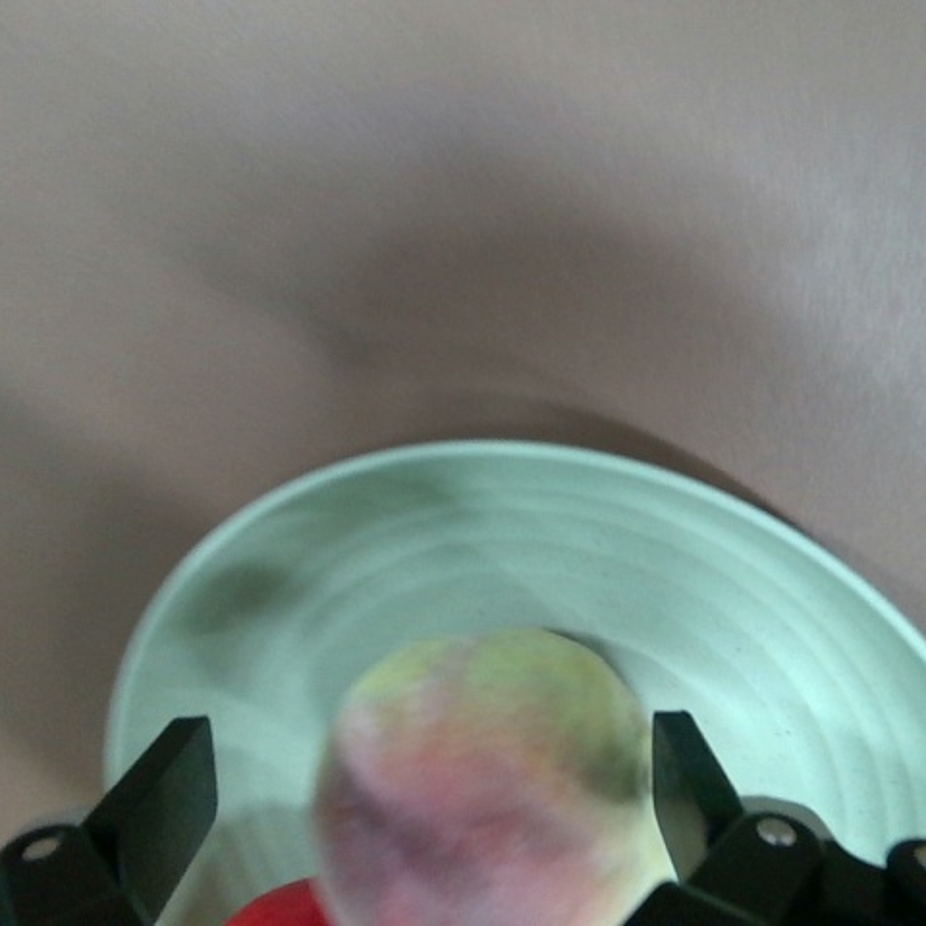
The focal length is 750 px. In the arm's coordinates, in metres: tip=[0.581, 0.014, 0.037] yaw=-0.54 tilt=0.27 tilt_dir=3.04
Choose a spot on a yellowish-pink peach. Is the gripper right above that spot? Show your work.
Yellowish-pink peach: at (492, 772)
Spot straight below the gripper: (436, 737)
Error right in the image ≈ 0.015 m
Error up in the image ≈ -0.002 m
Image right, in the arm's axes = (cos(yaw), sin(yaw)) = (cos(-0.54), sin(-0.54)) = (0.858, -0.514)
Image up, in the arm's axes = (-sin(yaw), cos(yaw)) = (0.514, 0.858)
Move = error right * image right + error up * image up = 0.015 * (0.858, -0.514) + (-0.002) * (0.514, 0.858) = (0.012, -0.009) m
New position = tip + move = (0.581, 0.014) + (0.012, -0.009) = (0.593, 0.005) m
Distance to move = sqrt(0.012^2 + (-0.009)^2) = 0.015 m
Lined up (within 0.02 m)? 0.015 < 0.02, so yes
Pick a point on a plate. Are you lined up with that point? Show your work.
Plate: at (730, 577)
Spot straight below the gripper: (436, 737)
Error right in the image ≈ 0.063 m
Error up in the image ≈ 0.029 m
Image right, in the arm's axes = (cos(yaw), sin(yaw)) = (cos(-0.54), sin(-0.54)) = (0.858, -0.514)
Image up, in the arm's axes = (-sin(yaw), cos(yaw)) = (0.514, 0.858)
Move = error right * image right + error up * image up = 0.063 * (0.858, -0.514) + 0.029 * (0.514, 0.858) = (0.069, -0.007) m
New position = tip + move = (0.581, 0.014) + (0.069, -0.007) = (0.650, 0.007) m
Distance to move = sqrt(0.069^2 + (-0.007)^2) = 0.069 m
Lined up (within 0.02 m)? 0.069 >= 0.02, so no
